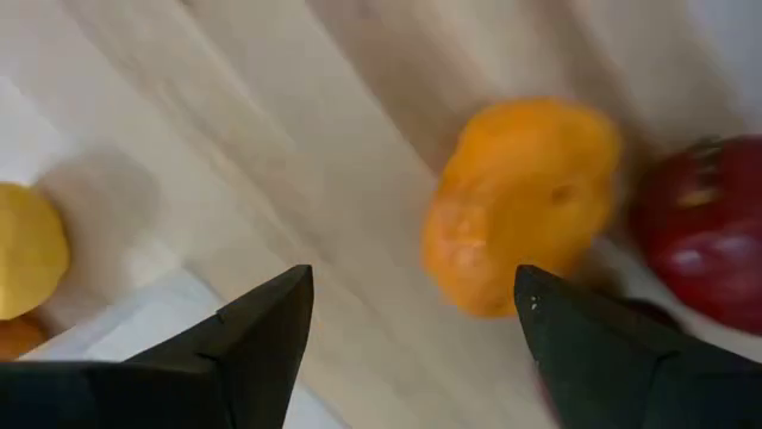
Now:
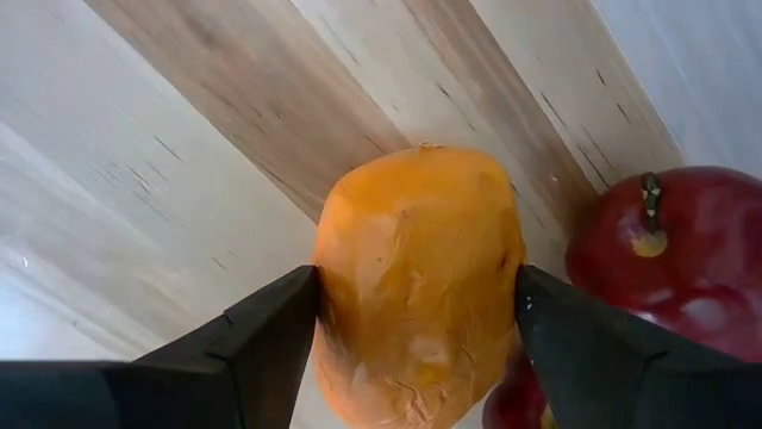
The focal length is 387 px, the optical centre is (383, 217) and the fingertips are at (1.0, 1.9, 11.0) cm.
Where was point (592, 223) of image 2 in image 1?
[655, 181]
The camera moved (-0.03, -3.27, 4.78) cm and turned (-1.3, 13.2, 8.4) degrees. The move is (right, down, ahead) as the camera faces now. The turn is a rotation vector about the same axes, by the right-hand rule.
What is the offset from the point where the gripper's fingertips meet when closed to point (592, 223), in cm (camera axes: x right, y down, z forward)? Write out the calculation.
In image 1: (655, 181)
Lens distortion: small
With the camera's turn undone = (655, 181) rotated by (1.3, -13.2, -8.4) degrees = (532, 148)
Shift in y = 148 - 223 = -75 px
Pixels from centre = 148 - 217 = -69 px
Depth = (focal length * move down - pixels from centre * move ahead) / shift = (387 * (-3.27) - (-69) * 4.78) / (-75) = (-1265.49 - (-329.82)) / (-75) = -935.67 / (-75) = 12.5 cm
Right of the camera = (x - centre x) * depth / focal length = (592 - 383) * 12.5 / 387 = 6.8 cm
Down from the camera = (y - centre y) * depth / focal length = (223 - 217) * 12.5 / 387 = 0.2 cm
From the fingertips = (right, down, depth) - fingertips = (6.8, 0.2, 12.5) - (1.0, 1.9, 11.0) = (5.8, -1.7, 1.5) cm
Would closing now pinch that exact spot? no
